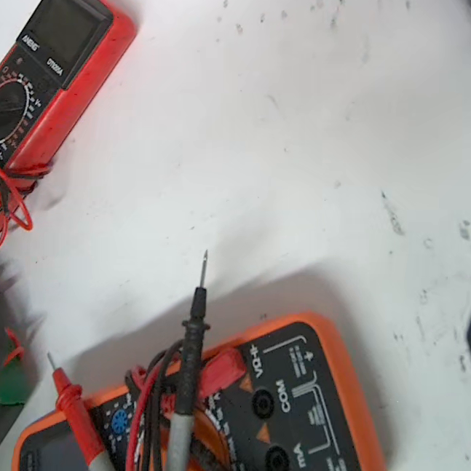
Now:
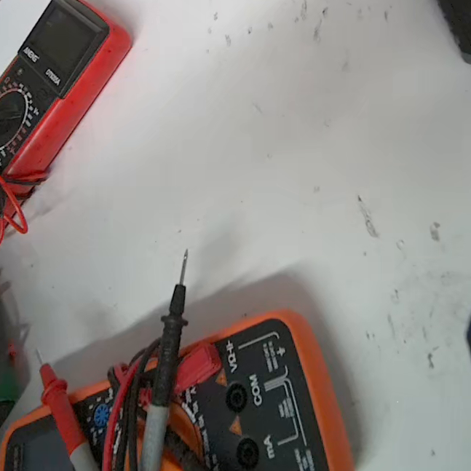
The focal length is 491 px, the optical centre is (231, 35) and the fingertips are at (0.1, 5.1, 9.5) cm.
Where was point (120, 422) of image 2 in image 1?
[141, 430]
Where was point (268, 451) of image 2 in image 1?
[299, 460]
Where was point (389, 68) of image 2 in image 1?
[413, 59]
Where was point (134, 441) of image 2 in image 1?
[157, 450]
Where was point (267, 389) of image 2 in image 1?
[295, 395]
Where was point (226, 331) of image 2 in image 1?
[250, 334]
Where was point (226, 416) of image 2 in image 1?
[253, 422]
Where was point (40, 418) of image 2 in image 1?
[54, 424]
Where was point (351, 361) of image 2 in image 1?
[379, 364]
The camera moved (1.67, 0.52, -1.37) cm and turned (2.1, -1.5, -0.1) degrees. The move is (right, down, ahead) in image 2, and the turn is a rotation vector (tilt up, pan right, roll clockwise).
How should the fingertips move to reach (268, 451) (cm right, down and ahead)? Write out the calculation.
Match in image 1: (299, 460)
Lens distortion: small
Corrected for the turn = (299, 460) rotated by (-2.1, 1.5, 0.1) degrees = (314, 494)
Disparity in x = 314 - 268 = 46 px
Pixels from centre = 314 - 231 = 83 px
Depth = (focal length * move right - pixels from centre * move ahead) / disparity = (491 * 1.67 - 83 * (-1.37)) / 46 = (819.97 - (-113.71)) / 46 = 933.68 / 46 = 20.3 cm
Right of the camera: about 1.5 cm
Down from the camera: about 16.1 cm
From the fingertips = (right, down, depth) - fingertips = (1.5, 16.1, 20.3) - (0.1, 5.1, 9.5) = (1.4, 11.0, 10.8) cm
Between the fingers? no
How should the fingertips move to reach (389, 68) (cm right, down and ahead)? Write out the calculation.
Match in image 1: (413, 59)
Lens distortion: small
Corrected for the turn = (413, 59) rotated by (-2.1, 1.5, 0.1) degrees = (428, 78)
Disparity in x = 428 - 389 = 39 px
Pixels from centre = 428 - 231 = 197 px
Depth = (focal length * move right - pixels from centre * move ahead) / disparity = (491 * 1.67 - 197 * (-1.37)) / 39 = (819.97 - (-269.89)) / 39 = 1089.86 / 39 = 27.9 cm
Right of the camera: about 9.0 cm
Down from the camera: about 1.7 cm
From the fingertips = (right, down, depth) - fingertips = (9.0, 1.7, 27.9) - (0.1, 5.1, 9.5) = (8.9, -3.4, 18.4) cm
Between the fingers? no
